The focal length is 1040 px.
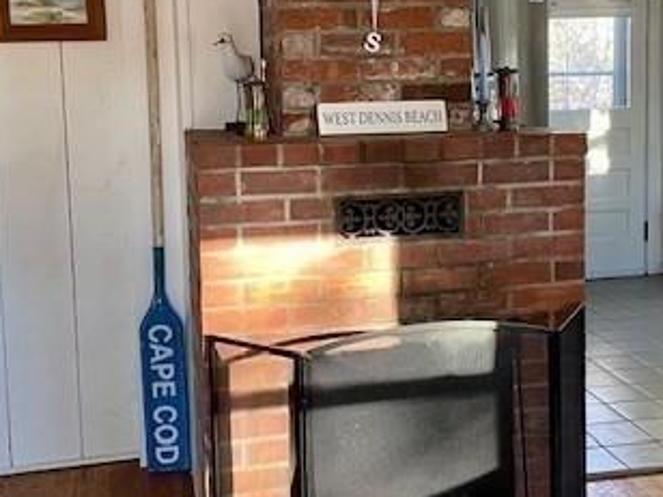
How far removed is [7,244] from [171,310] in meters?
0.56

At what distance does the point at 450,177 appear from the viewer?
2492 millimetres

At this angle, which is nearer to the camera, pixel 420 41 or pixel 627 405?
pixel 420 41

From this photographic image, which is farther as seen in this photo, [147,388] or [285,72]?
[147,388]

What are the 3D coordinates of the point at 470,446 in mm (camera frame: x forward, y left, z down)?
(2446, -325, 460)

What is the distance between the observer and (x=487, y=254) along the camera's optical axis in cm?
256

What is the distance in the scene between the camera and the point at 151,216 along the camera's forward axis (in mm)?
3374

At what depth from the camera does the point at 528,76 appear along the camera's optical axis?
5.12 m

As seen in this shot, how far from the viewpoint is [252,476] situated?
2.54 metres

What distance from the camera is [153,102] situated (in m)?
3.20

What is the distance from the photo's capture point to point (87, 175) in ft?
11.1

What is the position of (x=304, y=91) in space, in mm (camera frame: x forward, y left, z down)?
(2556, 66, -388)

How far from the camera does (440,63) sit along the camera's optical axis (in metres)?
2.61

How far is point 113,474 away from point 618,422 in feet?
5.73

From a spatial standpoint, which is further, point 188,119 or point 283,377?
point 188,119

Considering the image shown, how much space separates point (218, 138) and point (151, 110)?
2.28ft

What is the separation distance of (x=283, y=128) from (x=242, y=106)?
0.18 metres

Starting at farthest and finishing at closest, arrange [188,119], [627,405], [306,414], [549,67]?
1. [549,67]
2. [627,405]
3. [188,119]
4. [306,414]

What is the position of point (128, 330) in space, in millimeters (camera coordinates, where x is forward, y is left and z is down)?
(3481, 664, 265)

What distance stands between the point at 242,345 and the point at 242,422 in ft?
0.73

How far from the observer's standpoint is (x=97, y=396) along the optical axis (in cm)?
351

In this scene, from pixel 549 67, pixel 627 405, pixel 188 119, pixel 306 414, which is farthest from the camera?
pixel 549 67

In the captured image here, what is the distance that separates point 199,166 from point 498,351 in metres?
0.82
